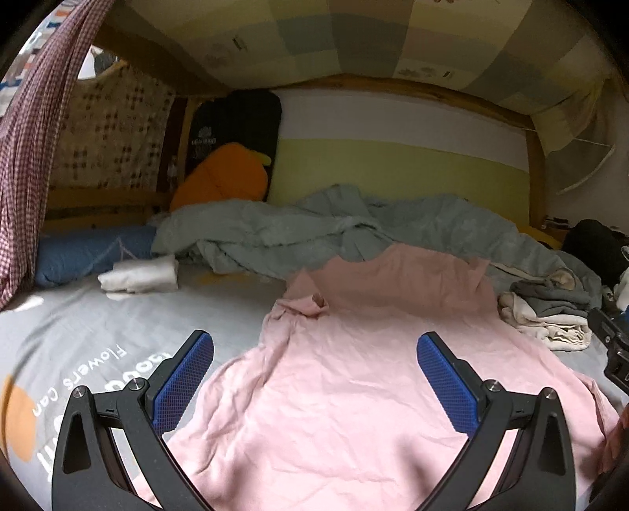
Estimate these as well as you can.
I need the actual distance from the point at 255,226 to the point at 226,243, not the on-screen one. I need it in millimeters. Roughly is fine.
111 mm

I need the actual distance from the point at 359,462 to the point at 336,207, not the on-screen one. I need it in millimeters. Roughly is fine.
905 mm

I need the actual distance from the point at 190,77 to the point at 374,65, not the on-screen one. I need it in millimeters. Roughly is fine.
913 mm

depth check: the point at 359,462 vs the point at 255,226, which is farther
the point at 255,226

